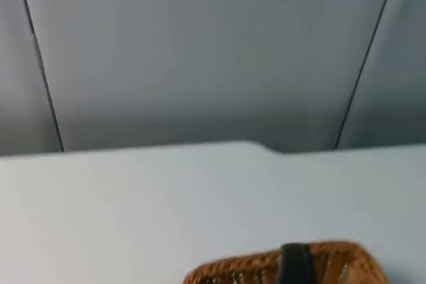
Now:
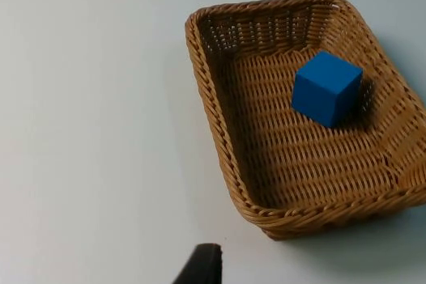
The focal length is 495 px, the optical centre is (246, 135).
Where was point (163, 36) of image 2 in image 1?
[148, 270]
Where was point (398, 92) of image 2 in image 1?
out of view
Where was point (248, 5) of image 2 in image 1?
[253, 260]
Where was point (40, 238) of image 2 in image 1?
out of view
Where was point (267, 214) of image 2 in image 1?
out of view
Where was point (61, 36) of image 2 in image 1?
[26, 270]
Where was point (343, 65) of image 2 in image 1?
out of view
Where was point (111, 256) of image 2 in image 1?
out of view
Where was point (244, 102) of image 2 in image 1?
out of view
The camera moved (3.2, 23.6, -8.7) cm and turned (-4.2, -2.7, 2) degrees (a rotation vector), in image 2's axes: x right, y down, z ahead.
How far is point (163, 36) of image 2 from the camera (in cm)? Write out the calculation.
Match in image 1: (148, 270)
Lens distortion: small
Corrected for the turn = (148, 270) rotated by (4.2, 2.7, -2) degrees = (178, 234)
Parallax in y = 234 - 36 = 198 px
Pixels from centre = 234 - 135 = 99 px
Depth = (focal length × move down - pixels from centre × move ahead) / parallax = (495 × 23.6 - 99 × (-8.7)) / 198 = (11682 - (-861.3)) / 198 = 12543.3 / 198 = 63.3 cm
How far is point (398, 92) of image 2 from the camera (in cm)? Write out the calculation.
Match in image 1: out of view, so can't triangulate
Depth by eye ≈ 48.7 cm
